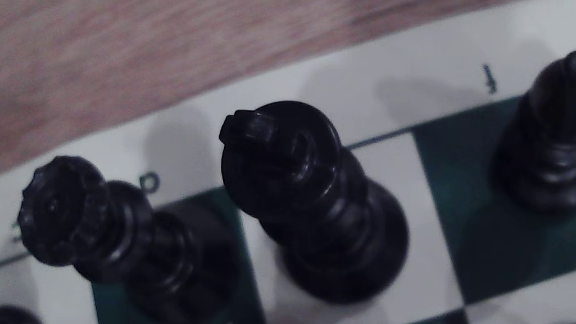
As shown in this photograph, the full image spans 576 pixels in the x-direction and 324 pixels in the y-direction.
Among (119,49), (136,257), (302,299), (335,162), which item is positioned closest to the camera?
(335,162)

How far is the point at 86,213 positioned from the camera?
0.306ft

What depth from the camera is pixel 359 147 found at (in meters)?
0.140

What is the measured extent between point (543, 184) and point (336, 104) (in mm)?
46

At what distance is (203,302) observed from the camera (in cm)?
13.3

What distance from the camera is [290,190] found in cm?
8.7

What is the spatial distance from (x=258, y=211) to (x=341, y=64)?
0.066 m

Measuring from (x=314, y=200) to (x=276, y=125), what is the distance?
0.043 ft

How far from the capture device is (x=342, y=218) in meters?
0.101

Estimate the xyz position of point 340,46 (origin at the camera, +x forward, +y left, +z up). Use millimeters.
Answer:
(149, -11, 25)

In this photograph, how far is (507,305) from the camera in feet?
0.402

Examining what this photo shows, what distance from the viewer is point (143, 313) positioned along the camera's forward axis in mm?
137

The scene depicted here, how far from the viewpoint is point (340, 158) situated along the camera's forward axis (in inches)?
3.46

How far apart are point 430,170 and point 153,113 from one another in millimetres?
63

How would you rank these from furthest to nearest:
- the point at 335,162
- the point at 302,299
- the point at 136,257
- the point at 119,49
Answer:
the point at 119,49 > the point at 302,299 > the point at 136,257 > the point at 335,162

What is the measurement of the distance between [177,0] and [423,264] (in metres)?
0.087

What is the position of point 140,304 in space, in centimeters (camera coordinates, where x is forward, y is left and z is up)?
(13.4, 3.0, -2.8)

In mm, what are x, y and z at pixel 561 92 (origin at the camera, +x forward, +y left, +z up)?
(95, -40, 11)

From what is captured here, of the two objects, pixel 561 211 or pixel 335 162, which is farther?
pixel 561 211

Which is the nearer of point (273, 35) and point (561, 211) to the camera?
point (561, 211)

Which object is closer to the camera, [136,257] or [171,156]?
[136,257]

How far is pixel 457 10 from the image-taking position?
0.146 metres
